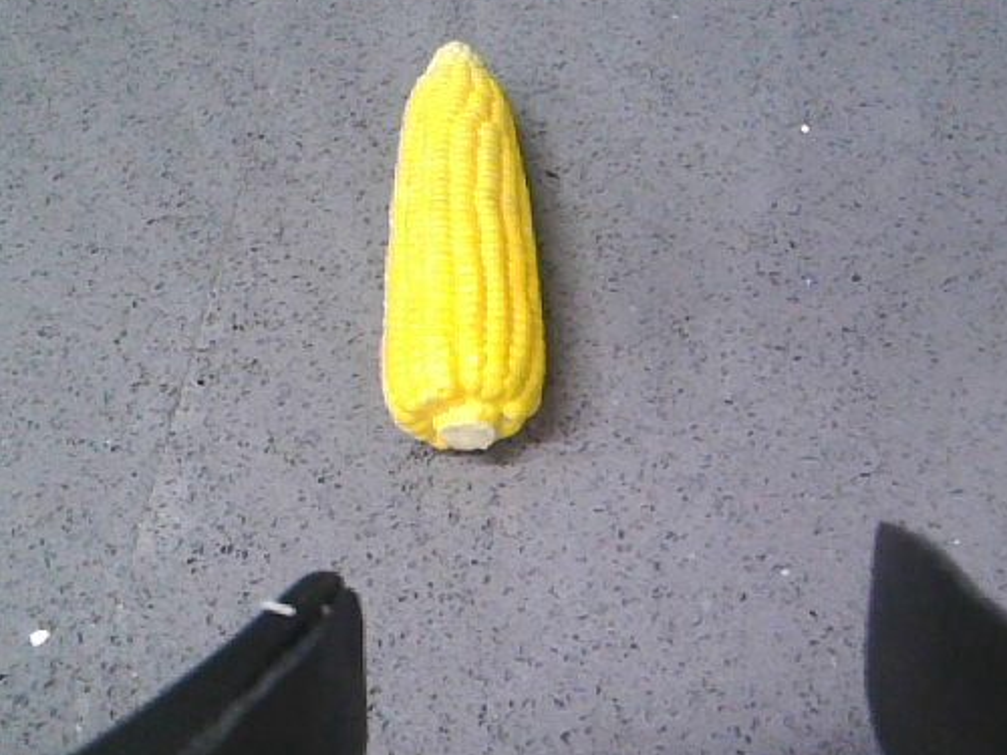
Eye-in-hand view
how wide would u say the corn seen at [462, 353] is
4.8 cm

